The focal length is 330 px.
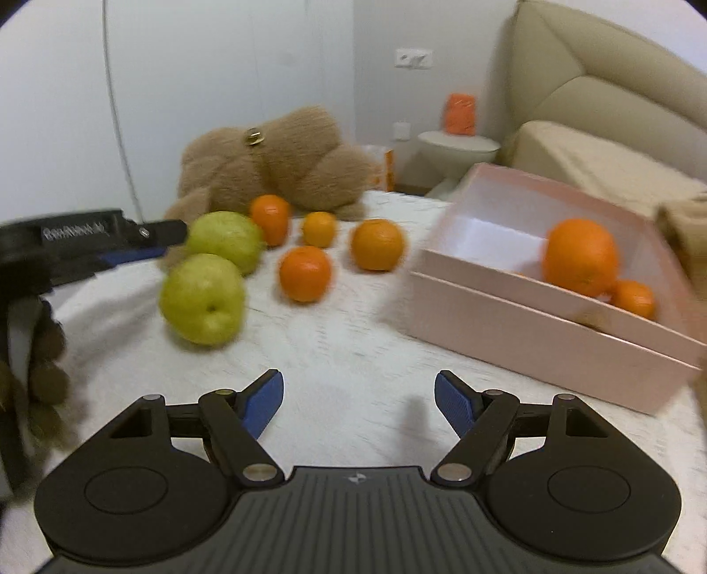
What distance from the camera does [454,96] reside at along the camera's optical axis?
4.072 ft

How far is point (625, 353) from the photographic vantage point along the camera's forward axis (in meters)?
0.140

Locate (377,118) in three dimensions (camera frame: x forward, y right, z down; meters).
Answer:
(1.462, 0.094, -0.898)

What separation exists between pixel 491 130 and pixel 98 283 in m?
1.568

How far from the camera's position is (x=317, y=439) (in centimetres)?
16.2

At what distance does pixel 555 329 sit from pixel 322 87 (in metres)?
1.300

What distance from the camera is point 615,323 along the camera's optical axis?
5.43 inches

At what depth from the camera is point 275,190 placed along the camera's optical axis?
33.1 centimetres

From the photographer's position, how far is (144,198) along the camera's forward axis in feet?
1.764

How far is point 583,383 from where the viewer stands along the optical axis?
0.545ft

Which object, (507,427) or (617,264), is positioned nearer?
(507,427)

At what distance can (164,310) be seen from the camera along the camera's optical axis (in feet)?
0.615

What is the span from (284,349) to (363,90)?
5.189ft

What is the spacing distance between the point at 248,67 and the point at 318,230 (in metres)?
0.738

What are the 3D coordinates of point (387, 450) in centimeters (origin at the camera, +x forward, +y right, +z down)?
(15.7, 1.5, 7.8)

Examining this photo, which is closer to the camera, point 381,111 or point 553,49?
point 553,49

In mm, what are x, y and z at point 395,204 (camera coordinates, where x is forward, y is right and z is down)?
(371, 43, -111)

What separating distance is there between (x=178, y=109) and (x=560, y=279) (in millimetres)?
740

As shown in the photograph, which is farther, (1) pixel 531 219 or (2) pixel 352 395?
(1) pixel 531 219

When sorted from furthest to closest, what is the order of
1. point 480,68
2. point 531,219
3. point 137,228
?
point 480,68 → point 531,219 → point 137,228

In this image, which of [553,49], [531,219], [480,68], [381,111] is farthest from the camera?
[381,111]

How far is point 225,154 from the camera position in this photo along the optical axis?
0.286 m

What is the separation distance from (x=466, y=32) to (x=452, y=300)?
4.980ft
